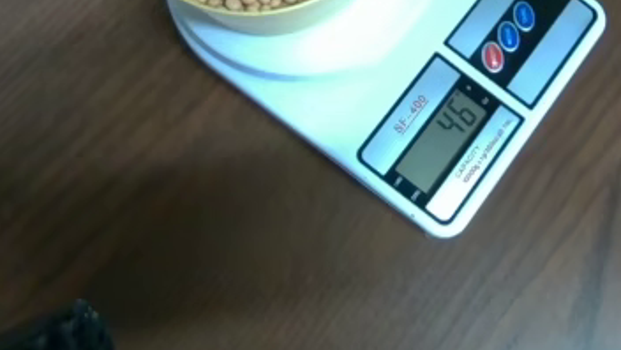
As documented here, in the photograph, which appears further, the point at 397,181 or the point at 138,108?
the point at 138,108

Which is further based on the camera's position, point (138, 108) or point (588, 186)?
point (138, 108)

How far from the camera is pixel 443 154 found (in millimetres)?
270

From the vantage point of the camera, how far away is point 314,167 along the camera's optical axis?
29.4 cm

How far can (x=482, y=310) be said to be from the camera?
268mm

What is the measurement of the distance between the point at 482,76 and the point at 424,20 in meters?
0.041

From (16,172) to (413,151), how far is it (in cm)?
20.3

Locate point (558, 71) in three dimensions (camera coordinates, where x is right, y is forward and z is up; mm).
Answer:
(126, 275, 52)

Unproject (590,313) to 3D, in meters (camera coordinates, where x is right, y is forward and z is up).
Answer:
(0.132, 0.261, -0.066)

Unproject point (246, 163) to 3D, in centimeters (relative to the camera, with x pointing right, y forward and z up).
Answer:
(-3.2, 29.9, 0.6)

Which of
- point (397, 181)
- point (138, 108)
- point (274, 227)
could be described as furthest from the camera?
point (138, 108)

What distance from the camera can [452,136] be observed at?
27.1cm

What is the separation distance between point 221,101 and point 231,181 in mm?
44

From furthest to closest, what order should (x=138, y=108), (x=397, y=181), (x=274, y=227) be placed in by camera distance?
(x=138, y=108) → (x=274, y=227) → (x=397, y=181)

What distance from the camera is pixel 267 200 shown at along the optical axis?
29.3 centimetres

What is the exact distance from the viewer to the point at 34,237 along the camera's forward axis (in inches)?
11.93

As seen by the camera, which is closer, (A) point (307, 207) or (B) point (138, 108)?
(A) point (307, 207)

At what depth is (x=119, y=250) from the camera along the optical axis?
0.296 m

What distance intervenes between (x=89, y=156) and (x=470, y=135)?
0.637ft

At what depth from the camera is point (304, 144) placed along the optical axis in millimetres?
297

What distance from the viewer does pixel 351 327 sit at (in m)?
0.274

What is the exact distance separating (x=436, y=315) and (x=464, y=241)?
38 mm

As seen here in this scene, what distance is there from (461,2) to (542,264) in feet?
0.449
